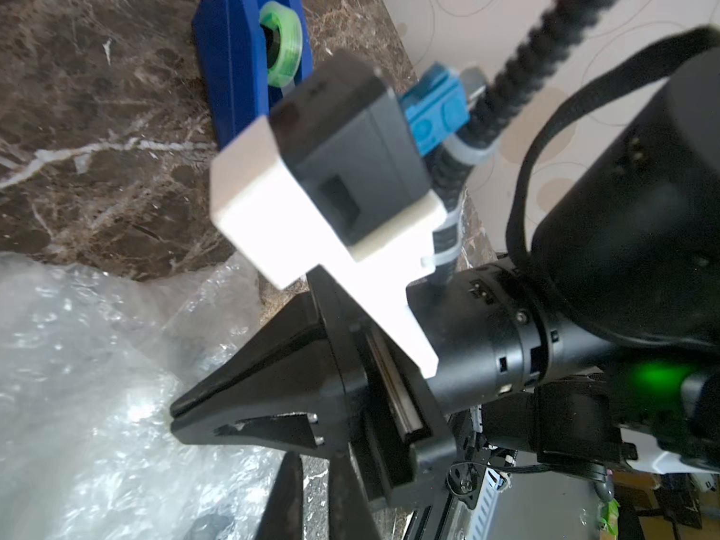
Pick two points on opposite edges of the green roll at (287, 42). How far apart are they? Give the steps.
True span ≈ 2.4 cm
Edges: (266, 46), (303, 40)
Apparent span = √((303 − 266)² + (46 − 40)²) = 37 px
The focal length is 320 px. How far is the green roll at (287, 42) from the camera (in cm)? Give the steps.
Distance from the camera = focal length × true span / apparent span = 320 × 2.4 / 37 = 20.8 cm
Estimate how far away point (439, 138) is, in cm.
6.9
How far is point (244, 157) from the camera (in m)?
0.07
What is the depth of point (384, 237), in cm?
7.3
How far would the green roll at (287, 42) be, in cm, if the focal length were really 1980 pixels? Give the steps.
Distance from the camera = focal length × true span / apparent span = 1980 × 2.4 / 37 = 128.4 cm
